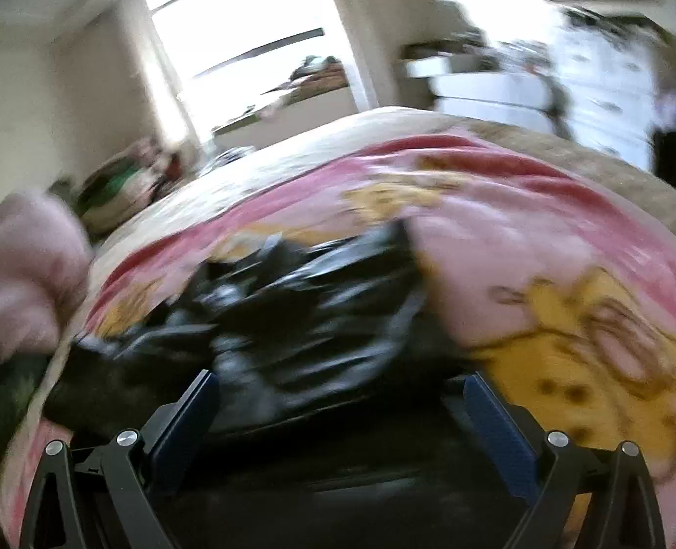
> Please tell me the depth of pixel (579,207) as seen from the camera. Measure in cm.
27.7
> Pixel (523,73) nearer to the lens than pixel (227,150)? Answer yes or no.
Yes
> Can you estimate how far pixel (227,150) is from pixel (400,97)? Measure in cm.
165.3
> Between pixel (359,192) and pixel (114,252), which is at greater depth?
pixel (114,252)
> I want to know how far pixel (400,97) is from the camera. Measure in cm.
243.4
> Taking 50 centimeters as the threshold, is pixel (244,172) beyond it from the camera? Answer yes or no.
Yes
